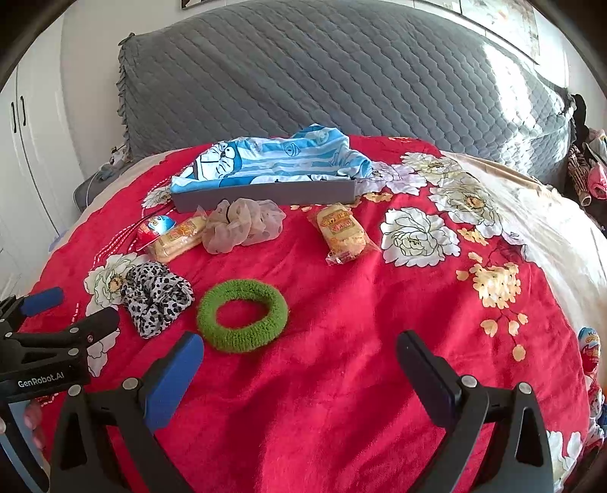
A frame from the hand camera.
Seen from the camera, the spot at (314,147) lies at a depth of 45.0 cm.
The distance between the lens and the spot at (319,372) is 15.4 cm.
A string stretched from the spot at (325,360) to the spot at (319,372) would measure 1.1 cm.
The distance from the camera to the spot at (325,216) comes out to 26.3 cm.
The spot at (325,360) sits 16.1 cm from the camera.
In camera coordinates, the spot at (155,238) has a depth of 27.7 cm.
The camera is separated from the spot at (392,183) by 34.7 cm.
